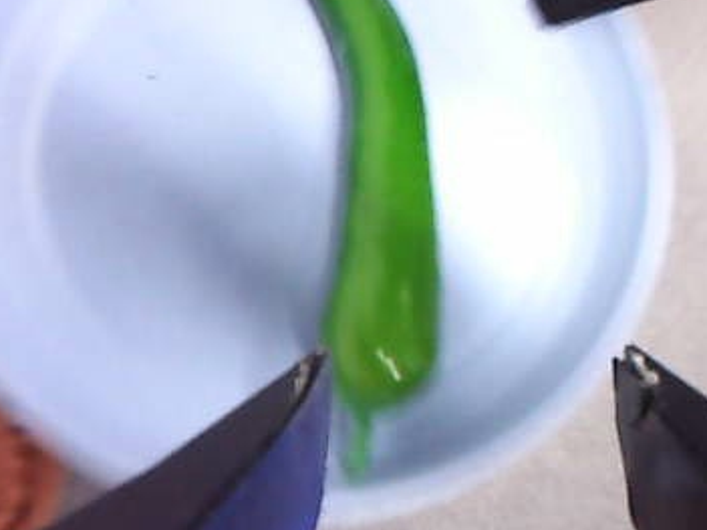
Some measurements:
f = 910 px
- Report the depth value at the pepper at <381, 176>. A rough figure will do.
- 266 millimeters
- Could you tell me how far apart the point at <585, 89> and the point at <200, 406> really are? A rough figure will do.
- 179 millimeters
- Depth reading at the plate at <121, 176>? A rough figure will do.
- 288 millimeters
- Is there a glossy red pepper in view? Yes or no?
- no
